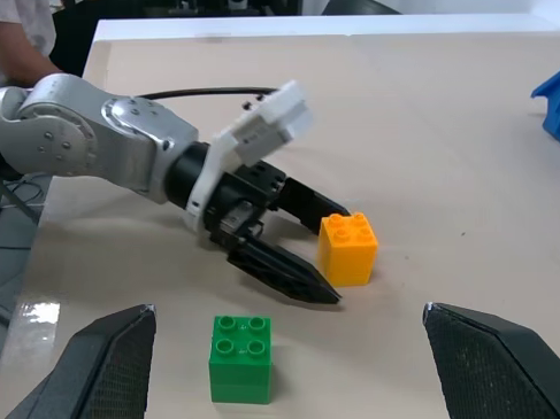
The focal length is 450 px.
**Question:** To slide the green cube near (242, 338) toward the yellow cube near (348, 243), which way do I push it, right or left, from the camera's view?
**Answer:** right

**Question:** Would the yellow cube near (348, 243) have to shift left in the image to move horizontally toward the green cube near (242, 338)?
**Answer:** yes

